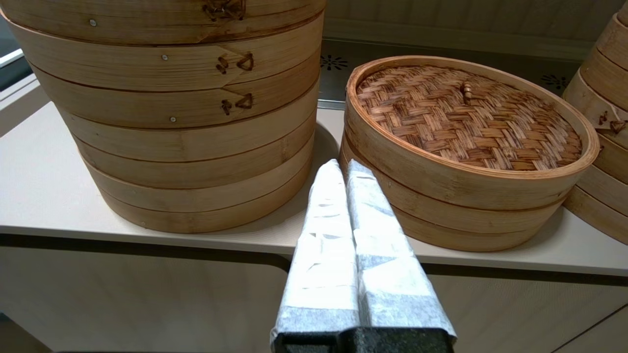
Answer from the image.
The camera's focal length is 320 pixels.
Operator: What's the depth of the low steamer at (461, 220) in this frame? Round it.
Robot: approx. 0.29m
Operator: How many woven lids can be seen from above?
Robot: Just one woven lid can be seen from above.
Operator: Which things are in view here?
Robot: There are bamboo steamers on a white surface, along with the gripper's two pale, wrapped fingers.
Operator: Could you estimate how far the point at (476, 246) is from the camera? Round it.
Robot: approx. 0.31m
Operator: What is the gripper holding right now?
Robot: Nothing
Operator: i need the depth for the point at (465, 227)
Round it.
Robot: approx. 0.30m
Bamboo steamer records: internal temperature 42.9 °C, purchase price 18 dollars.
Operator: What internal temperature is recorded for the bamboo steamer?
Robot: The recorded internal temperature is 42.9 °C.
